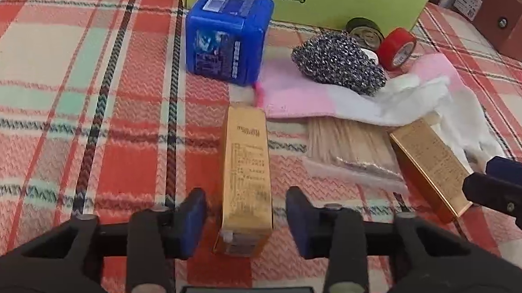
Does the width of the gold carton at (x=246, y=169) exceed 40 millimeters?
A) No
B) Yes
A
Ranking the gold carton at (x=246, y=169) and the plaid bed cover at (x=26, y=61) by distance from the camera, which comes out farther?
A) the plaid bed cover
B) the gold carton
A
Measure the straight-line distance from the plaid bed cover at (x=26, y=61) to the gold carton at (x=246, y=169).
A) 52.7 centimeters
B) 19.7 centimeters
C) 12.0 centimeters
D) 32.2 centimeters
B
